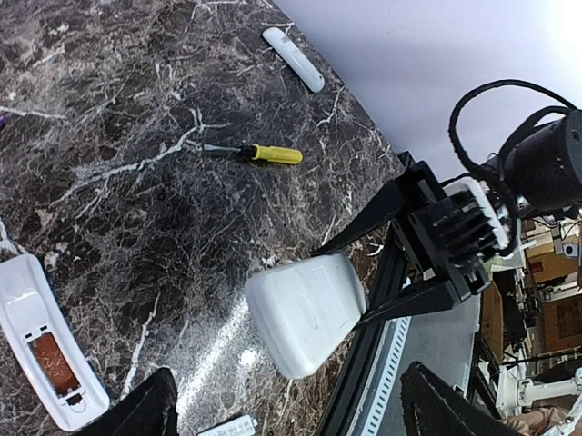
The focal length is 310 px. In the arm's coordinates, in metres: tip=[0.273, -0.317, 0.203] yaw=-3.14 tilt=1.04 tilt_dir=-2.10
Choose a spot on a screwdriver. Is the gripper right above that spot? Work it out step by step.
Screwdriver: at (255, 152)
Spot straight below the gripper: (139, 357)
Gap right in the image ~ 0.097 m
Gap up in the image ~ 0.231 m
Image right, in the arm's axes = (cos(yaw), sin(yaw)) = (cos(-3.14), sin(-3.14)) = (-1.000, -0.002)
Image up, in the arm's axes = (-sin(yaw), cos(yaw)) = (0.002, -1.000)
Move = gap right * image right + gap up * image up = 0.097 * (-1.000, -0.002) + 0.231 * (0.002, -1.000) = (-0.097, -0.231) m
Target = tip + move = (0.273, -0.317) + (-0.097, -0.231) = (0.176, -0.548) m
Distance to move = sqrt((-0.097)**2 + (-0.231)**2) = 0.251 m
Lined up (within 0.02 m)? 0.251 >= 0.02, so no
